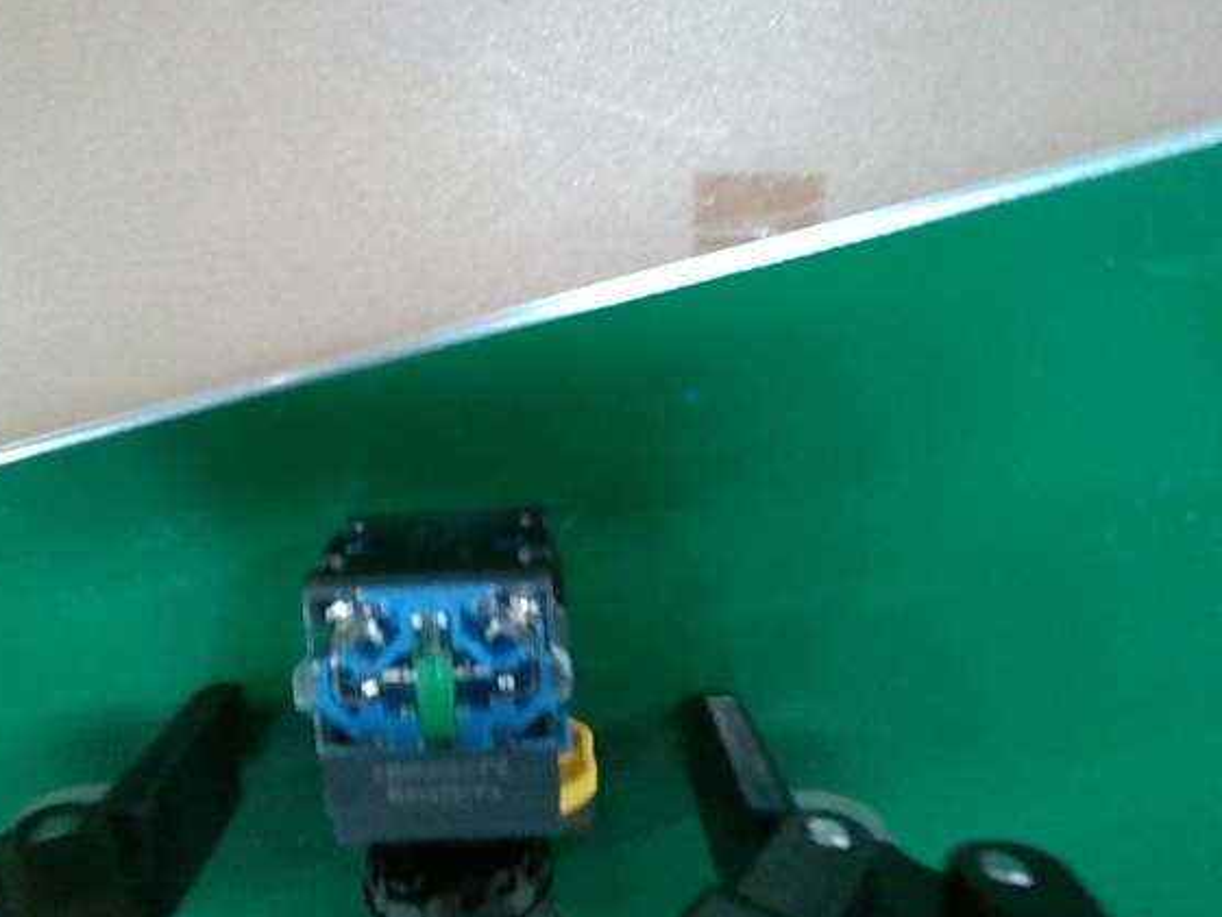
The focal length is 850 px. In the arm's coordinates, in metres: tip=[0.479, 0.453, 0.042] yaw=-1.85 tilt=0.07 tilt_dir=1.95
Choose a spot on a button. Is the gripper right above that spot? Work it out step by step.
Button: at (432, 706)
Going straight down, the gripper lands at: (475, 721)
Gap right in the image ~ 0.000 m
Gap up in the image ~ 0.028 m
Image right, in the arm's axes = (cos(yaw), sin(yaw)) = (cos(-1.85), sin(-1.85)) = (-0.276, -0.961)
Image up, in the arm's axes = (-sin(yaw), cos(yaw)) = (0.961, -0.276)
Move = gap right * image right + gap up * image up = 0.000 * (-0.276, -0.961) + 0.028 * (0.961, -0.276) = (0.027, -0.008) m
Target = tip + move = (0.479, 0.453) + (0.027, -0.008) = (0.506, 0.445) m
Distance to move = sqrt(0.027**2 + (-0.008)**2) = 0.028 m
Lined up (within 0.02 m)? 0.028 >= 0.02, so no
